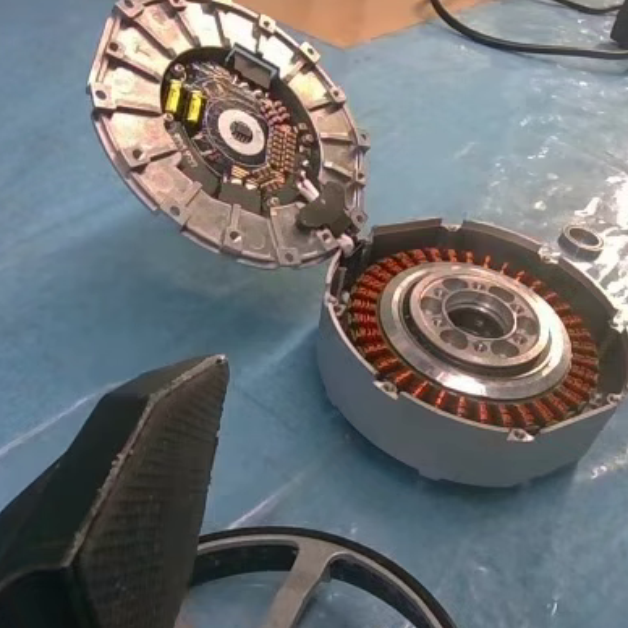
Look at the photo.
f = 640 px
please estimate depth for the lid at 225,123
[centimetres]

19.2 cm

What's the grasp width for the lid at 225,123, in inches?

3.5 in

